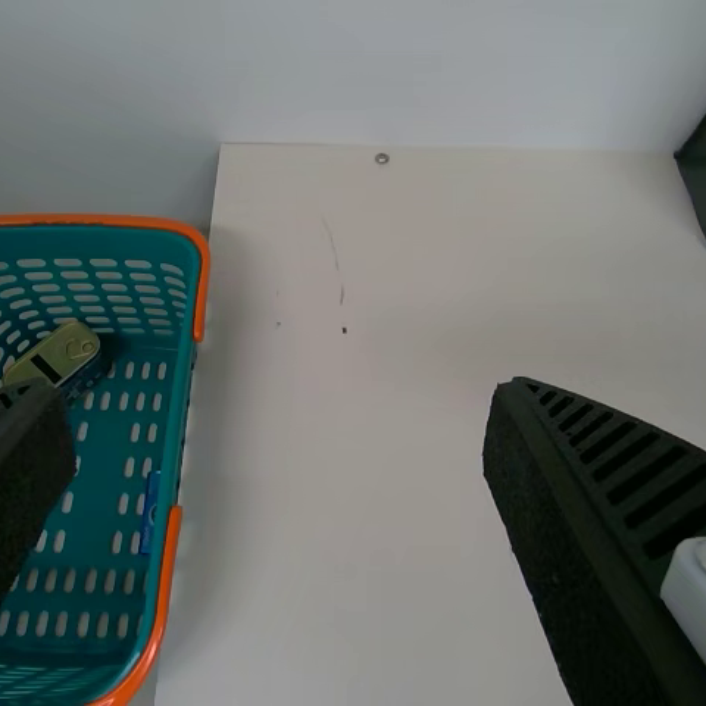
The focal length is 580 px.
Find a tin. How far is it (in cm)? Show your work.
Pixel: (58, 356)
Opposite edges: (37, 344), (79, 394)
Size in pixels = sqrt((79 - 37)^2 + (394 - 344)^2) = 65 px
Actual size ≈ 6.9 cm
Depth = focal length * actual size / size in pixels = 580 * 6.9 / 65 = 61.6 cm
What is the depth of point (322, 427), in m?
0.467
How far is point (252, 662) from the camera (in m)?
0.387
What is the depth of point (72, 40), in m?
0.511
